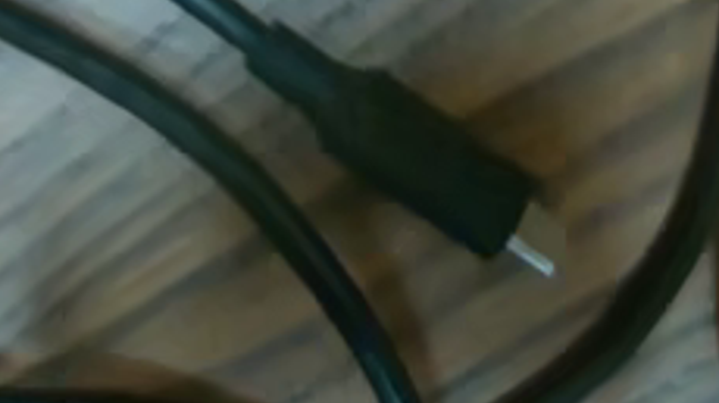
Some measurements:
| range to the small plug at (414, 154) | 11.5 cm |
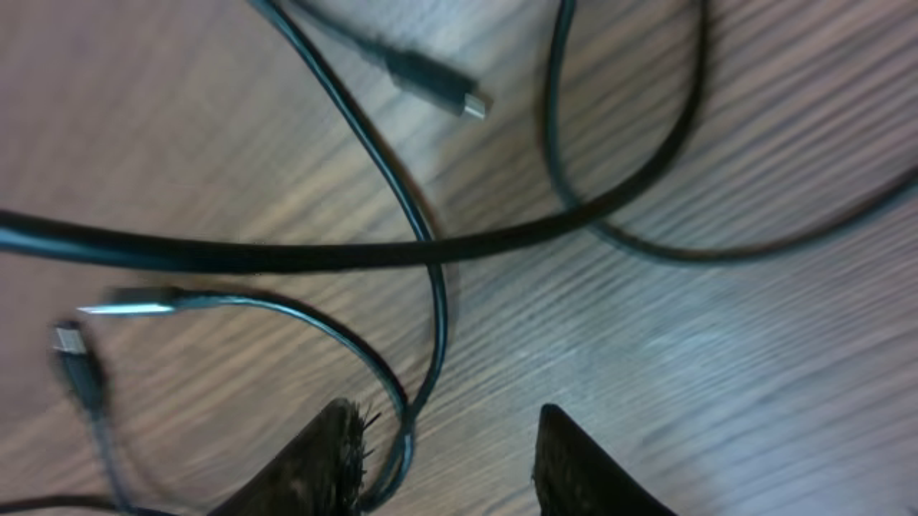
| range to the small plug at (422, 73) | 14.4 cm |
